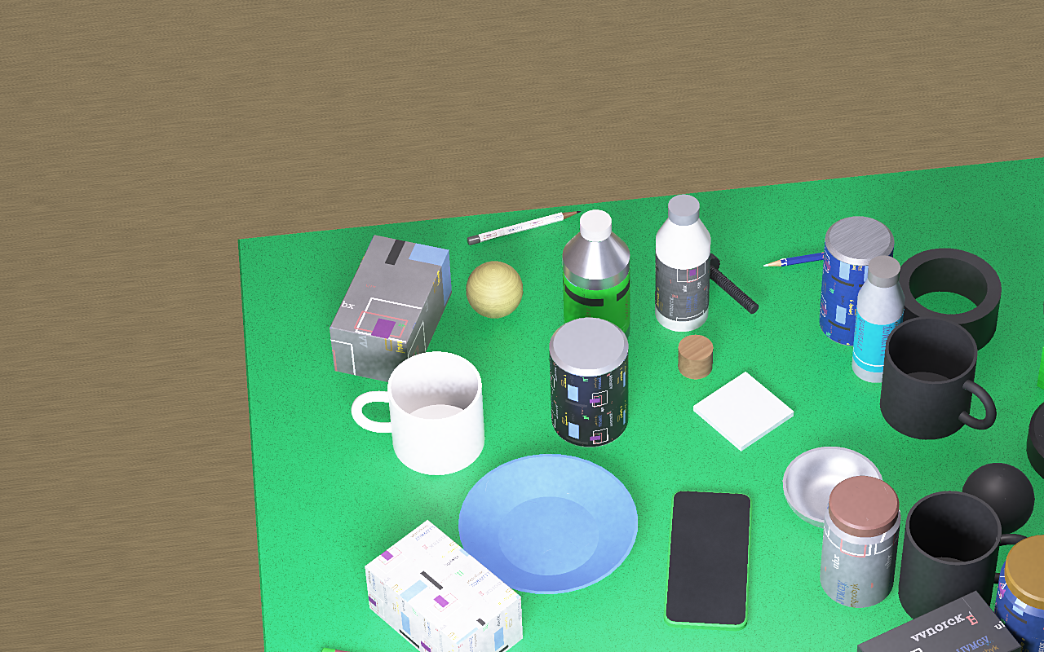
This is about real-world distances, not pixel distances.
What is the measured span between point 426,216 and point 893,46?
28.76 inches

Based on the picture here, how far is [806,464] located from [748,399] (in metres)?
0.105

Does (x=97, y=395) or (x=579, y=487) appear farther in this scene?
(x=97, y=395)

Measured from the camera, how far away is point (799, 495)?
8.537 ft

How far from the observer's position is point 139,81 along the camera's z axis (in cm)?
395.1

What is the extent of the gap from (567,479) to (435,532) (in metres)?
0.164

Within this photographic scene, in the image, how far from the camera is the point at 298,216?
375.8 centimetres

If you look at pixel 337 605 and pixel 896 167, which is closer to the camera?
pixel 337 605

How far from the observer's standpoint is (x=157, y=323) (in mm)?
3630

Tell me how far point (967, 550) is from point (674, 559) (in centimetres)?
26.6

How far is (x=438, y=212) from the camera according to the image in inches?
147.85

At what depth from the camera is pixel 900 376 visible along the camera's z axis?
260.8cm

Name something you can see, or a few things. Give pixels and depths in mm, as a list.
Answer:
- can (589, 381): 2584 mm
- mug (431, 412): 2688 mm

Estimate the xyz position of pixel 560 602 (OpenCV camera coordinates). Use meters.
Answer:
(0.035, 0.251, 2.533)

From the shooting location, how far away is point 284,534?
259.7 cm

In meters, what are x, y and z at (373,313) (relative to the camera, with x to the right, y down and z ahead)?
(-0.143, -0.012, 2.698)

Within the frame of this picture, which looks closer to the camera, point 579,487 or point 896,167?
point 579,487

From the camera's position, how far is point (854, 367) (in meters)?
2.710
